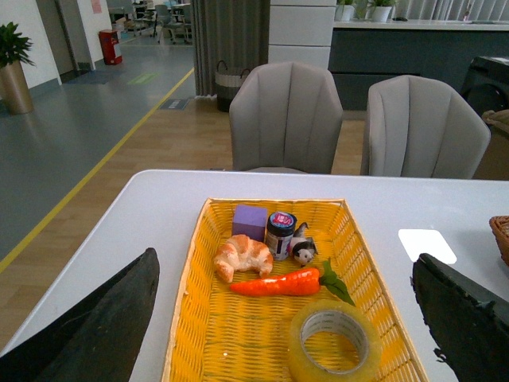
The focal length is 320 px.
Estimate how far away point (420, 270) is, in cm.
9.7
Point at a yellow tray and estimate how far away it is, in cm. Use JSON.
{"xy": [228, 336], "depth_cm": 43.1}
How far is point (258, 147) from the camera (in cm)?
135.6
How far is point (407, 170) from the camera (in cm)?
129.5
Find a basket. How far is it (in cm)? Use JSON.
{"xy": [499, 223], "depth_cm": 58.7}
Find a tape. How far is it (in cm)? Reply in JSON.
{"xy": [338, 317], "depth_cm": 41.5}
